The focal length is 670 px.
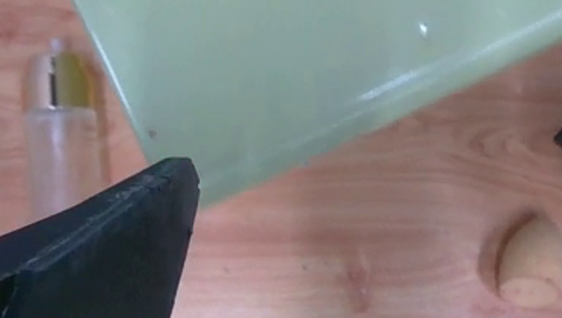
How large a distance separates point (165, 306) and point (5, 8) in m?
0.32

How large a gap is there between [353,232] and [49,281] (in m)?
0.32

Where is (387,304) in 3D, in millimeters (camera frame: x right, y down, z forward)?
(65, 87, 401)

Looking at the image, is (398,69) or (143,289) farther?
(398,69)

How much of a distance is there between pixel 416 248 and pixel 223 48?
22.7cm

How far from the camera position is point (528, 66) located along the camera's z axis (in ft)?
1.35

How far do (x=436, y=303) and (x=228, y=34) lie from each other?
0.814ft

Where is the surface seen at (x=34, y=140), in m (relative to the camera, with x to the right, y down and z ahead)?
(-0.127, -0.011, 0.371)

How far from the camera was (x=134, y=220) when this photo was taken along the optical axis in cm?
12.3

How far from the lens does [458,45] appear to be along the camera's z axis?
23.0 centimetres

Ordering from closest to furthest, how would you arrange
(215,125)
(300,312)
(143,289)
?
(143,289) < (215,125) < (300,312)

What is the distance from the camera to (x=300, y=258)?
0.40 m

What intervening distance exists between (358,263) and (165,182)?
0.28m

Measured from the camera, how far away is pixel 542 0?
0.23 metres

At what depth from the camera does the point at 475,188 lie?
40.6 cm

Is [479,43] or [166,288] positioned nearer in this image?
[166,288]

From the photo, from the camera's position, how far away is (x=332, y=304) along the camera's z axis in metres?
0.40

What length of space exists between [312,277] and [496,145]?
140 millimetres

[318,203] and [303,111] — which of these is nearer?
[303,111]

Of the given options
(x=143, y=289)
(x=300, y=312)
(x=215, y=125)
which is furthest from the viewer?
(x=300, y=312)

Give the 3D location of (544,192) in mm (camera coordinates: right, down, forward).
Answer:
(168, 22, 407)

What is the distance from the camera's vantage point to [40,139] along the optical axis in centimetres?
37.0

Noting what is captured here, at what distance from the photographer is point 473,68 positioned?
231 millimetres
